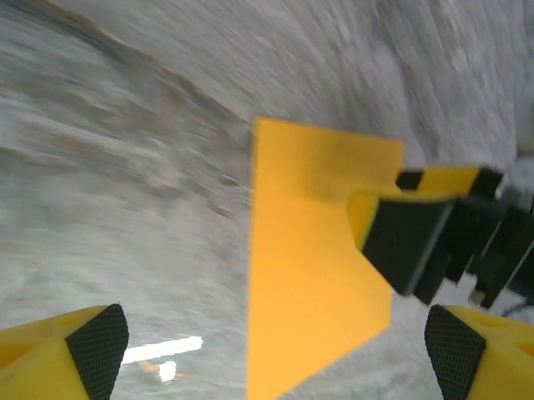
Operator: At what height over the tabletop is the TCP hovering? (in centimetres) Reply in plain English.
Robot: The tool tip's height over the tabletop is 8.8 centimeters.
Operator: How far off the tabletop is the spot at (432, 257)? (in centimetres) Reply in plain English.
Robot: Relative to the tabletop, the height of the spot at (432, 257) is 8.6 centimeters.
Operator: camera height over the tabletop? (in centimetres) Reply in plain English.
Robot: The lens's height over the tabletop is 15.1 centimeters.
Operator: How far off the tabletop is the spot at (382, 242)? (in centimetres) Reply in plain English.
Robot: Relative to the tabletop, the height of the spot at (382, 242) is 6.1 centimeters.
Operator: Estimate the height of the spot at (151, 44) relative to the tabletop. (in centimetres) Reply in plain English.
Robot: Relative to the tabletop, the height of the spot at (151, 44) is 0.0 centimeters.
